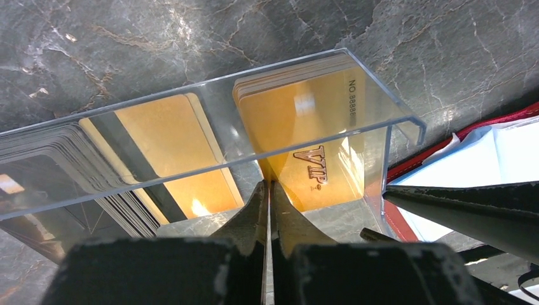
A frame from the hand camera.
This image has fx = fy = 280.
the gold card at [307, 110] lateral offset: right by 0.6 inches
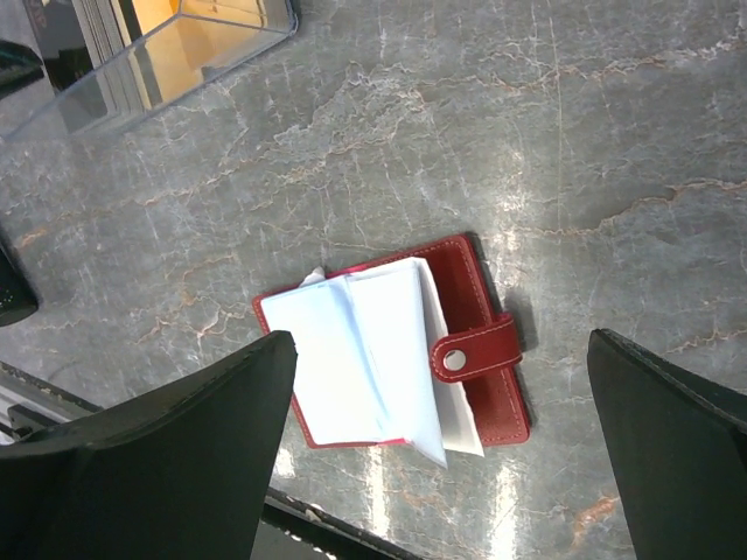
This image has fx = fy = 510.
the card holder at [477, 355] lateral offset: right by 0.6 inches
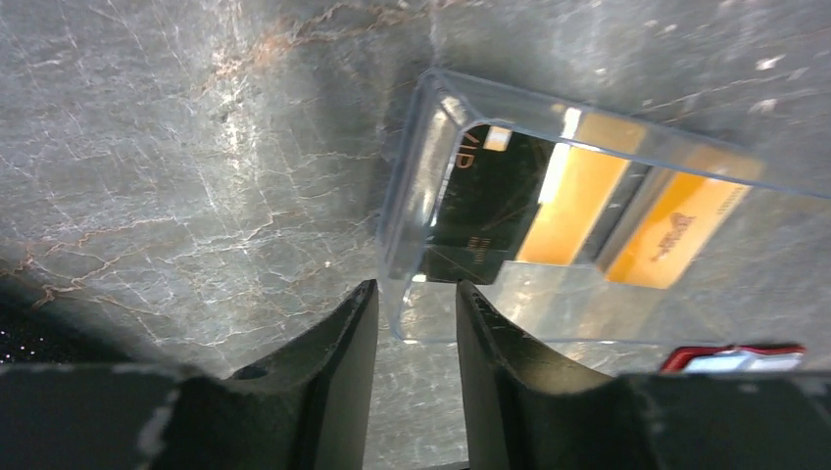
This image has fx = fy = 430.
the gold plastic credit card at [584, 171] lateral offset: right by 3.3 inches
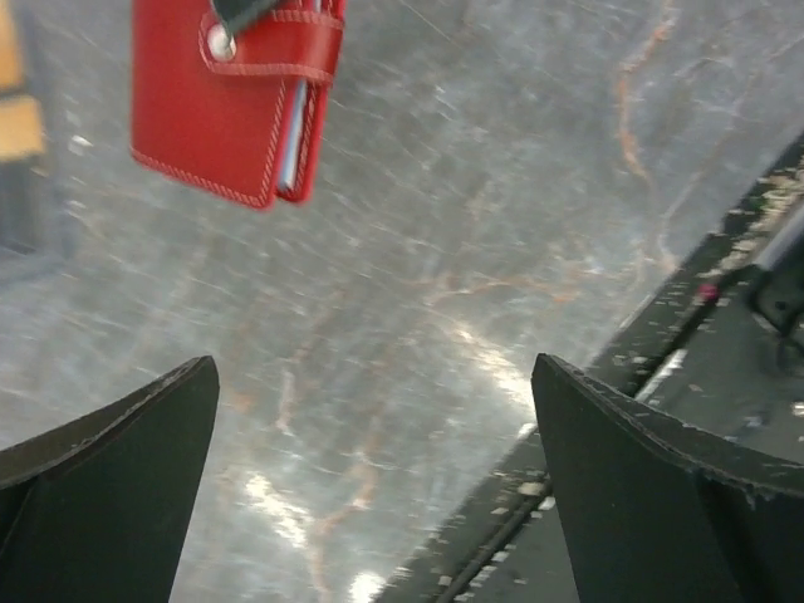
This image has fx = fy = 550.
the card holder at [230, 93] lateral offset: left by 2.0 inches
